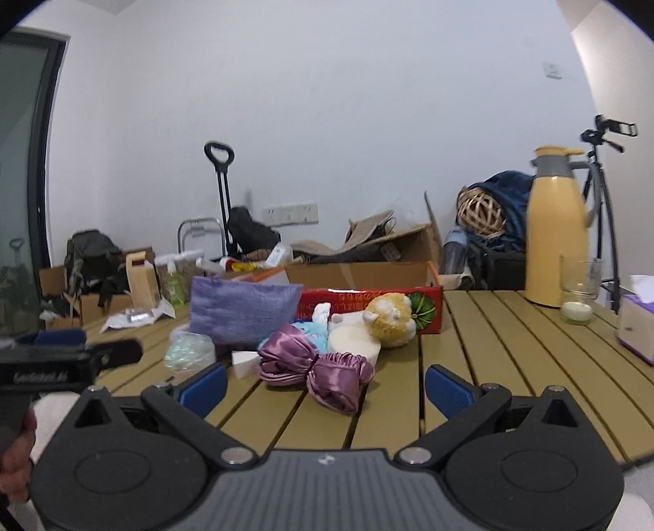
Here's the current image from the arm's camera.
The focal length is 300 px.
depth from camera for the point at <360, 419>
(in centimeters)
25.1 centimeters
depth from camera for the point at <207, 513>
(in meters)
0.038 meters
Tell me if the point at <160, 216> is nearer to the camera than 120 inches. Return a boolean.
True
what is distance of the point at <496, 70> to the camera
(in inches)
34.7 inches
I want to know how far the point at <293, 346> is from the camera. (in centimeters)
29.5 centimeters
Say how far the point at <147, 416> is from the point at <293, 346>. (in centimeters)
22.1 centimeters
